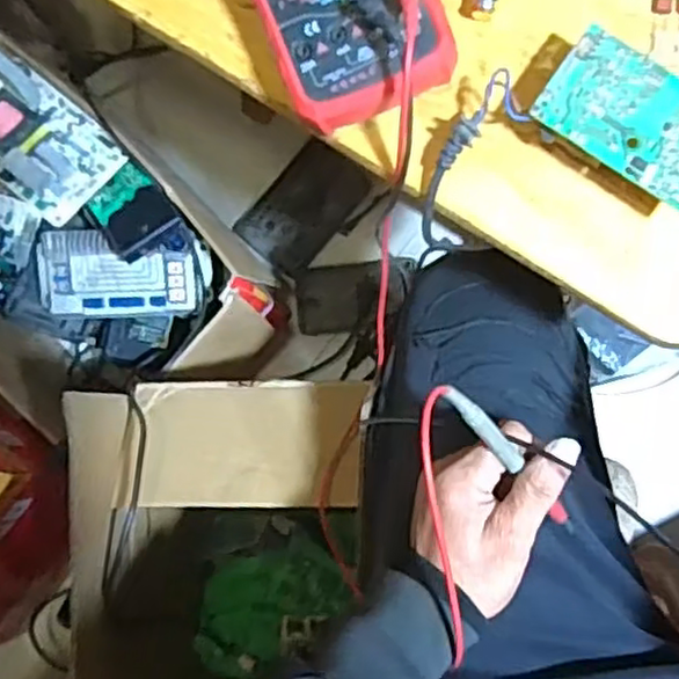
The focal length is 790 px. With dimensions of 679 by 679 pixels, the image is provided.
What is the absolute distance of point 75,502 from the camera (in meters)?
0.618

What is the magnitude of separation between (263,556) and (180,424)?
0.192m

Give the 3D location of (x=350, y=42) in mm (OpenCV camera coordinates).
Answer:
(9, -142, 404)

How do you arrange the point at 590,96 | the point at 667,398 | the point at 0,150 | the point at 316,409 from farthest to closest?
the point at 667,398 > the point at 0,150 > the point at 316,409 > the point at 590,96

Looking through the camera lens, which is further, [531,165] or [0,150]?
[0,150]

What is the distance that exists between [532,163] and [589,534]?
0.248 metres

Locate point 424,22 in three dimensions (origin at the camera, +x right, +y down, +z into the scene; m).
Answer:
(0.045, -0.151, 0.396)

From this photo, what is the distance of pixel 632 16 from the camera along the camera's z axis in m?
0.411

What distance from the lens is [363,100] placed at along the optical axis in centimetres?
40.6

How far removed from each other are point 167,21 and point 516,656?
425 mm

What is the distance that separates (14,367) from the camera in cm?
89.8

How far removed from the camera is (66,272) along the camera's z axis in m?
0.875

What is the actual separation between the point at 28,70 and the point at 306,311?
372 millimetres

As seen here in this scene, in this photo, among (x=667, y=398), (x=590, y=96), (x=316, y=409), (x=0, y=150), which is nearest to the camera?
(x=590, y=96)

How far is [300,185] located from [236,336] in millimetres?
267

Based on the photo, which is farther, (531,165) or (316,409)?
(316,409)

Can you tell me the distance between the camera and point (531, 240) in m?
0.410

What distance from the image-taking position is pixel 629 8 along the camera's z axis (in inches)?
16.20

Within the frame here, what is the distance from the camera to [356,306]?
3.126 ft

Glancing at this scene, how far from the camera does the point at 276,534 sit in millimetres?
810

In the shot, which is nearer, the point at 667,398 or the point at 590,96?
the point at 590,96

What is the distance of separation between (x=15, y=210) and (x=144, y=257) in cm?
13.4

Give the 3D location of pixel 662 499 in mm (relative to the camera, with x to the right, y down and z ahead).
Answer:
(446, 222, 1018)
